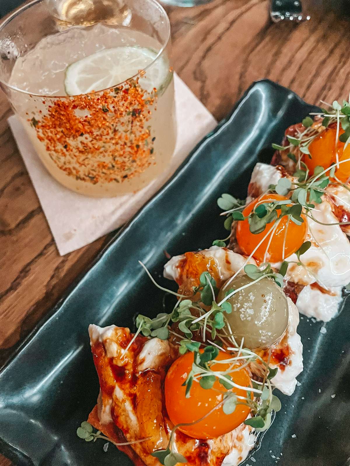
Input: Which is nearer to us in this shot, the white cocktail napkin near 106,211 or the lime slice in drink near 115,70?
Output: The lime slice in drink.
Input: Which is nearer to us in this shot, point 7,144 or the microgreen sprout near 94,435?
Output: The microgreen sprout near 94,435.
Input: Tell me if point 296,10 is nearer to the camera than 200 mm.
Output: No.
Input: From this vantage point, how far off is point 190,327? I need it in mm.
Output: 282 mm.
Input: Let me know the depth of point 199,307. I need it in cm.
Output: 28.5 cm.
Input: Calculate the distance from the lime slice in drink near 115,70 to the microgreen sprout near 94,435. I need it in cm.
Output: 17.9 cm.
